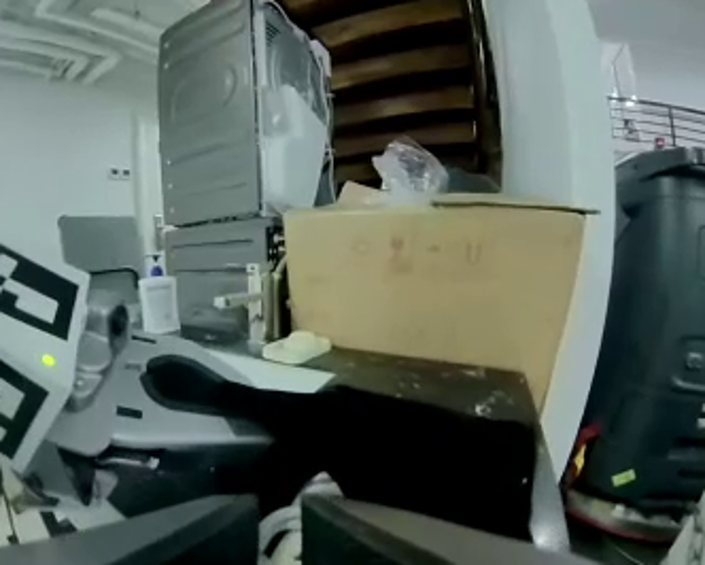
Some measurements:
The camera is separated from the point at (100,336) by 128 mm.
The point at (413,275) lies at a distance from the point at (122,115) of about 2951 mm.
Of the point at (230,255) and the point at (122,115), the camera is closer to the point at (230,255).
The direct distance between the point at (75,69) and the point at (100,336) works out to 2953 mm.
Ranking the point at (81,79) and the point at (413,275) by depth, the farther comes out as the point at (81,79).
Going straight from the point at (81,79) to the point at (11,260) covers 3034 mm.
